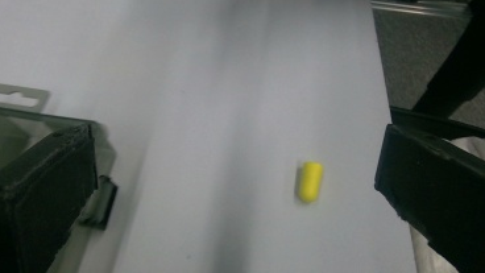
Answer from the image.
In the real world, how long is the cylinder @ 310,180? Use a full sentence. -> The longest measurement of the cylinder @ 310,180 is around 2.4 cm.
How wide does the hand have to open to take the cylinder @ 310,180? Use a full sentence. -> The width across the cylinder @ 310,180 works out to 1.3 cm.
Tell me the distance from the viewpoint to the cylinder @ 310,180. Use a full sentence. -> Relative to the camera, the cylinder @ 310,180 sits at a depth of 18.0 cm.
